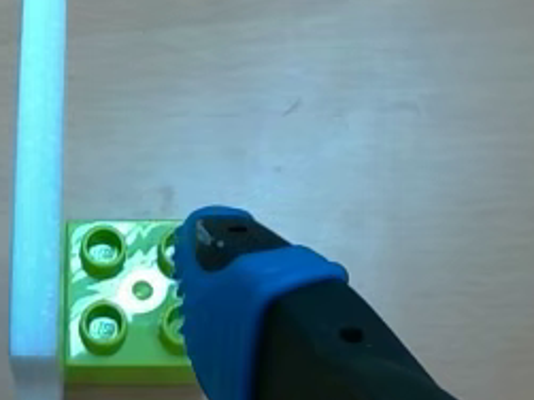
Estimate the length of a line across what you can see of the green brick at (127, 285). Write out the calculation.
Actual size ~ 3.4 cm
Edges: (127, 222), (127, 384)
Size in the image = 384 - 222 = 162 px
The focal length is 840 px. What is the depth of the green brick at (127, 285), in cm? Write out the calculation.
Distance = focal length * actual size / size in the image = 840 * 3.4 / 162 = 17.6 cm
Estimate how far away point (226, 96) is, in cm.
21.3
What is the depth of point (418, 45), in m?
0.22
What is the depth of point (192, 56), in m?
0.22
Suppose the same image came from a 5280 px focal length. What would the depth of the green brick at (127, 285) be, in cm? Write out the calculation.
Distance = focal length * actual size / size in the image = 5280 * 3.4 / 162 = 110.8 cm
